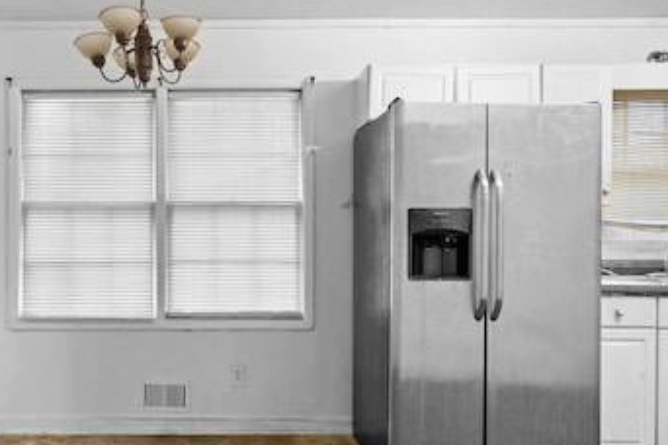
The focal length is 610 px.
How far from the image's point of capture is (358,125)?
13.1 feet

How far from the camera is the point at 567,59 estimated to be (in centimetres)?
423

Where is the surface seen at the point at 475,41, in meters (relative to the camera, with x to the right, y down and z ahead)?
(0.85, -1.13, 4.14)

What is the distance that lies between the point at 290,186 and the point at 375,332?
1.16 m

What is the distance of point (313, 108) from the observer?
396 centimetres

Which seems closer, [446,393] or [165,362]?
[446,393]

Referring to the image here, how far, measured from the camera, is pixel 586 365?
3.15m

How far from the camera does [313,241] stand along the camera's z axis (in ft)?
12.9

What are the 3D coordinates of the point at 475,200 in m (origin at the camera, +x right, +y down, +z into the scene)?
(0.64, -0.10, 3.06)

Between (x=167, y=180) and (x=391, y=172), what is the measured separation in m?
1.53

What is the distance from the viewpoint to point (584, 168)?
10.4 ft

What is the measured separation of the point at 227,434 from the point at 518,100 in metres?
2.64

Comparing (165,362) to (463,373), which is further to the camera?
(165,362)

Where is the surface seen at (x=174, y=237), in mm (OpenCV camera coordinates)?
(-1029, 94, 3837)

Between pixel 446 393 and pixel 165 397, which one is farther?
pixel 165 397

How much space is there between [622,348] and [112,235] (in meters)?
2.96

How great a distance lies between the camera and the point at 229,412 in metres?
3.79

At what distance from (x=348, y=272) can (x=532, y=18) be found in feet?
6.38

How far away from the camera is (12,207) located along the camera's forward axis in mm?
3627

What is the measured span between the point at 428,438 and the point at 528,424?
48cm

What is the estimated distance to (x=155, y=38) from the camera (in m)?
3.81
